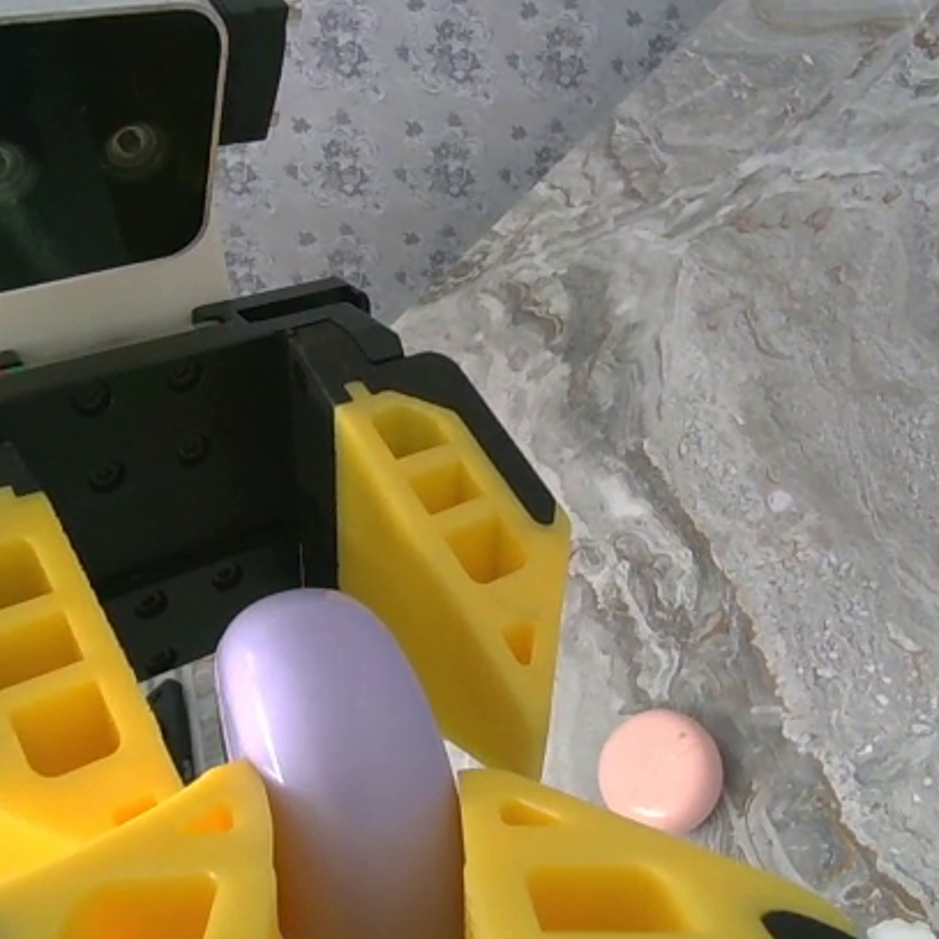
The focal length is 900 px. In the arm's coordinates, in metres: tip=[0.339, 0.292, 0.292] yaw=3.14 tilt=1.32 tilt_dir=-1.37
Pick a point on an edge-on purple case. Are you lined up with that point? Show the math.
Edge-on purple case: at (335, 820)
Where the gripper would land if lowered vertically: (371, 816)
Gap right in the image: about 0.006 m (measured in the arm's xy plane; from this camera angle, the point appears left of the landing spot)
Gap up in the image: about -0.006 m
Image right, in the arm's axes = (cos(yaw), sin(yaw)) = (cos(3.14), sin(3.14)) = (-1.000, 0.002)
Image up, in the arm's axes = (-sin(yaw), cos(yaw)) = (-0.002, -1.000)
Move = gap right * image right + gap up * image up = 0.006 * (-1.000, 0.002) + (-0.006) * (-0.002, -1.000) = (-0.006, 0.006) m
Goal = tip + move = (0.339, 0.292) + (-0.006, 0.006) = (0.333, 0.298) m
Length of the move = sqrt((-0.006)^2 + 0.006^2) = 0.008 m
Lined up (within 0.02 m)? 0.008 < 0.02, so yes
